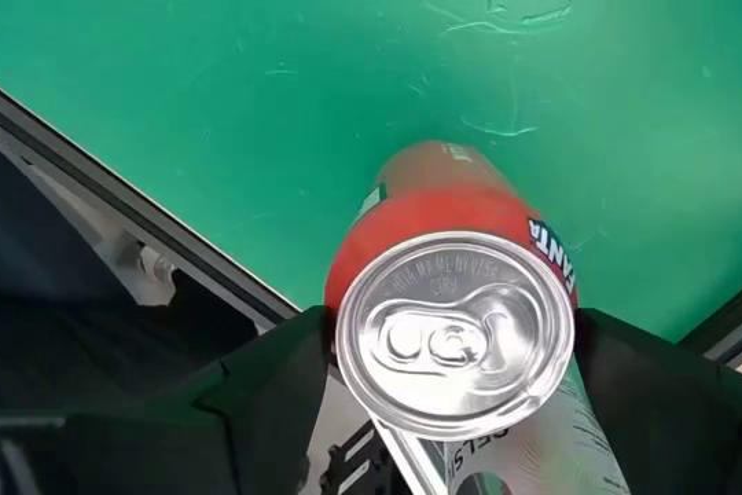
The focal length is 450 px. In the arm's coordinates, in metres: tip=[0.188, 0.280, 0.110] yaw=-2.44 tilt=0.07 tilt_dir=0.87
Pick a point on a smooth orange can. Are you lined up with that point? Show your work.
Smooth orange can: pixel (452, 294)
Going straight down, the gripper lands at: (457, 325)
Error right in the picture ≈ -0.001 m
Error up in the picture ≈ 0.013 m
Picture right, in the arm's axes = (cos(yaw), sin(yaw)) = (cos(-2.44), sin(-2.44)) = (-0.764, -0.645)
Picture up, in the arm's axes = (-sin(yaw), cos(yaw)) = (0.645, -0.764)
Move = error right * picture right + error up * picture up = -0.001 * (-0.764, -0.645) + 0.013 * (0.645, -0.764) = (0.009, -0.009) m
Target = tip + move = (0.188, 0.280) + (0.009, -0.009) = (0.197, 0.271) m
Distance to move = sqrt(0.009^2 + (-0.009)^2) = 0.013 m
Lined up (within 0.02 m)? 0.013 < 0.02, so yes
